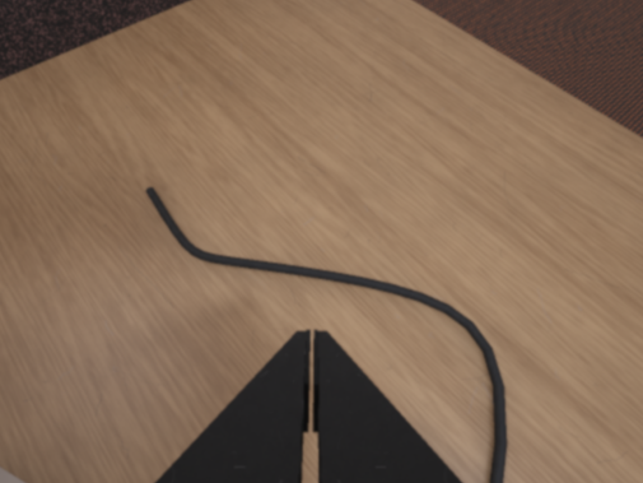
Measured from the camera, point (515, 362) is 23 cm away.
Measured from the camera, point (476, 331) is 23 cm away.
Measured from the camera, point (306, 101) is 33 cm away.
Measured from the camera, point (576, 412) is 22 cm away.
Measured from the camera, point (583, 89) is 148 cm away.
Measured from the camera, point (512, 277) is 25 cm away.
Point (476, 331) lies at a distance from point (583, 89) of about 166 cm.
